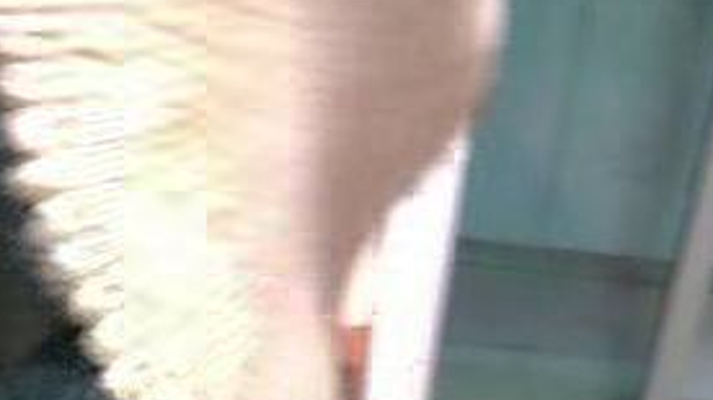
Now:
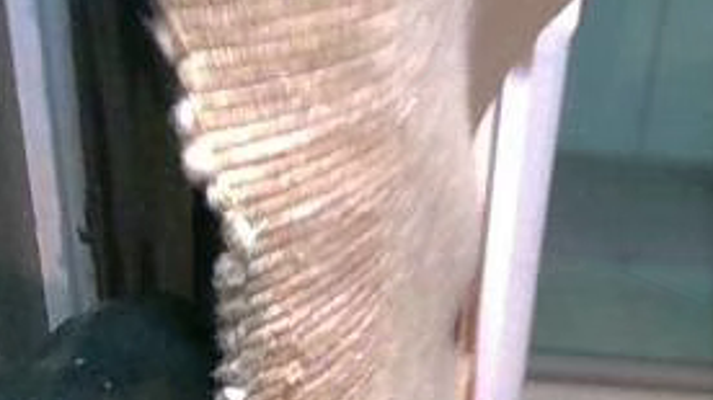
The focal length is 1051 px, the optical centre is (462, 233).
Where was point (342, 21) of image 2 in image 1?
moved
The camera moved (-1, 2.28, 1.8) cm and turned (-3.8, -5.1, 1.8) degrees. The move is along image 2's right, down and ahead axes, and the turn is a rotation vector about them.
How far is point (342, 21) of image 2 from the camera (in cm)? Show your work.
Match in image 1: it moved, so can't triangulate
Depth by eye ≈ 9.4 cm
